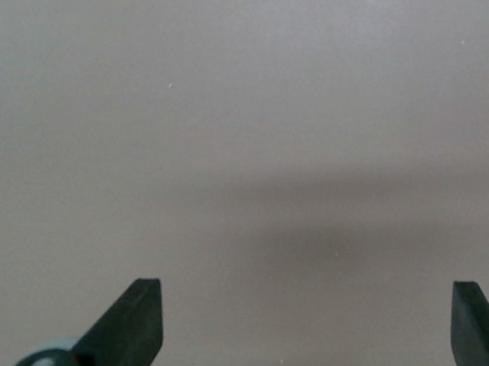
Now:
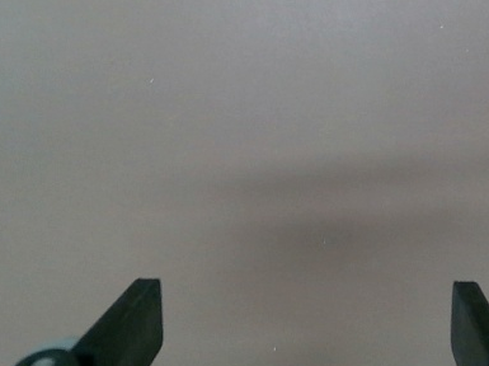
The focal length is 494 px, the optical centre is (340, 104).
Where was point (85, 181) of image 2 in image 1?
[98, 183]
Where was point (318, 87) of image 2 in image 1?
[337, 97]
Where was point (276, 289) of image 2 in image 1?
[286, 299]
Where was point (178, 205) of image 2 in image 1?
[191, 211]
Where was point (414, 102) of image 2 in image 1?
[433, 116]
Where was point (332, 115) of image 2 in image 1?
[350, 126]
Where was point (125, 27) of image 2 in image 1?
[146, 30]
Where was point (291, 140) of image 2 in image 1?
[308, 150]
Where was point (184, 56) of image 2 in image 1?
[204, 62]
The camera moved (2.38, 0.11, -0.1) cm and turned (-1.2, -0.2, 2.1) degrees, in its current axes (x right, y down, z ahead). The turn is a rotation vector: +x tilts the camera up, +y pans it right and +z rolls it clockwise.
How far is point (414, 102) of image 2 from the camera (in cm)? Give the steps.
In image 1: (433, 116)
Lens distortion: small
With the camera's turn undone = (433, 116) rotated by (1.2, 0.2, -2.1) degrees = (435, 102)
Disparity in x = 435 - 414 = 21 px
Pixels from centre = 435 - 340 = 95 px
Depth = (focal length · move right - pixels from centre · move ahead) / disparity = (494 · 2.38 - 95 · (-0.1)) / 21 = (1175.72 - (-9.5)) / 21 = 1185.22 / 21 = 56.4 cm
